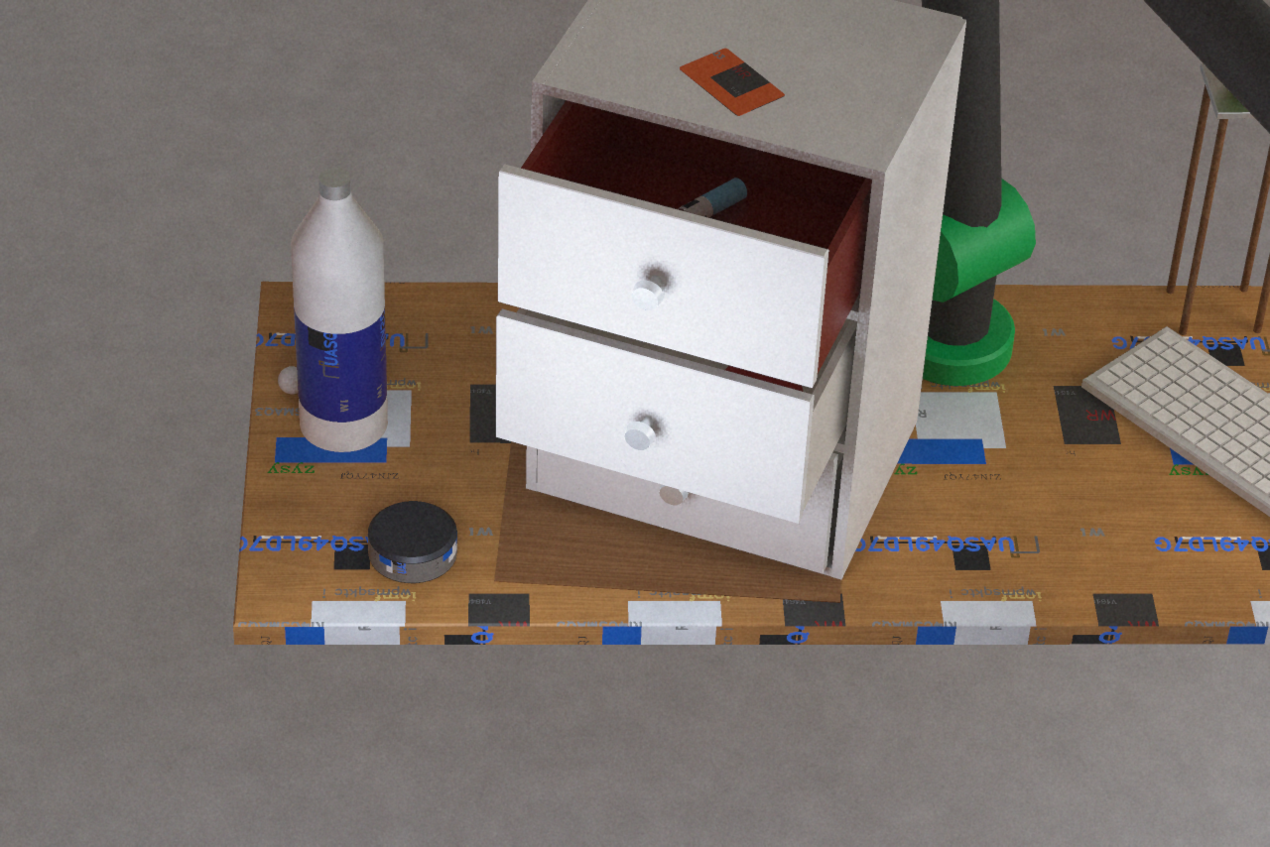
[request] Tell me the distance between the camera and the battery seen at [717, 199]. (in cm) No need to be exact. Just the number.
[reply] 298
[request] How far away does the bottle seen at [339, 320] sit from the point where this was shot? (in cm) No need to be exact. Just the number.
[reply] 312
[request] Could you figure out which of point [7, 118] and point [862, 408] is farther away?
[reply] point [7, 118]
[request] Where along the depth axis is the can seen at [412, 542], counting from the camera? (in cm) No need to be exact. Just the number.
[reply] 309
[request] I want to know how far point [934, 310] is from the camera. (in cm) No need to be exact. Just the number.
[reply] 331
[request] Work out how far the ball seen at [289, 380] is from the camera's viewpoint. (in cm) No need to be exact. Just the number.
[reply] 328
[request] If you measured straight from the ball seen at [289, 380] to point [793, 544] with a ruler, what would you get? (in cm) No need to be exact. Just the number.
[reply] 55
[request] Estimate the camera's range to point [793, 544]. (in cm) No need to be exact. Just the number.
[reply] 310
